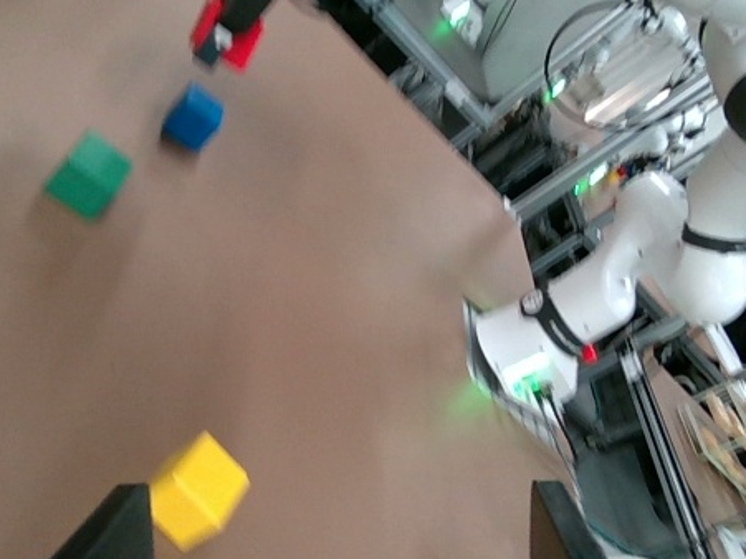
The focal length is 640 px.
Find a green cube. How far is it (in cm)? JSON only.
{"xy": [86, 182], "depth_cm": 56.8}
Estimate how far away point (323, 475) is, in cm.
63.2
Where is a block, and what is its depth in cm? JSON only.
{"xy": [197, 492], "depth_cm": 45.2}
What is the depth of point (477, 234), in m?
1.416
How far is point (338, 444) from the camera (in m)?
0.675
